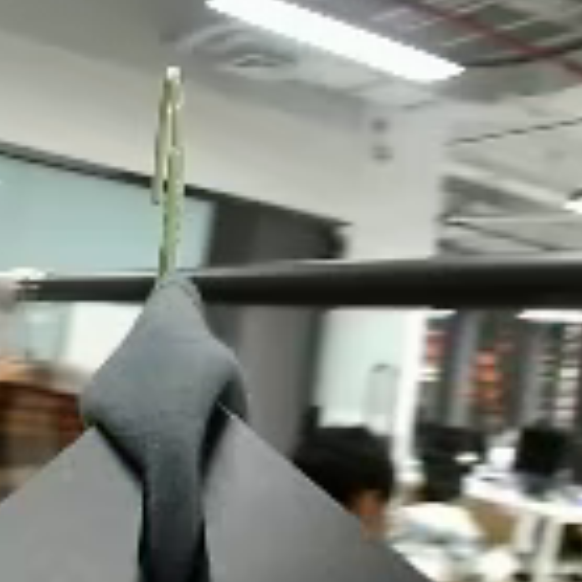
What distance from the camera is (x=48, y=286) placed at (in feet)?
2.476

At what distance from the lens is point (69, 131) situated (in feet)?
10.433

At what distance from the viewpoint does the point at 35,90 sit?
312.8 centimetres

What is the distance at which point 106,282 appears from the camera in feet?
2.190

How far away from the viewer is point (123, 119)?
3284 millimetres

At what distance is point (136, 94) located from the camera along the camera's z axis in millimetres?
3313

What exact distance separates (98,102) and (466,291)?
297.9cm

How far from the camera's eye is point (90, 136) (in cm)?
321.7

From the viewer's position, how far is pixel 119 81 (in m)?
3.282

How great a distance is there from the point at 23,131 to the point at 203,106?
2.205ft

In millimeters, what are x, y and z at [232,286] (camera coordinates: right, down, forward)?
(-33, -2, 547)

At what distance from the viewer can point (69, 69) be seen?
3192mm

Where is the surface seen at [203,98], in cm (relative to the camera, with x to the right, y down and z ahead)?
(-31.4, -69.1, 343.2)

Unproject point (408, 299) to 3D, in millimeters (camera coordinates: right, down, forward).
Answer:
(53, 4, 454)
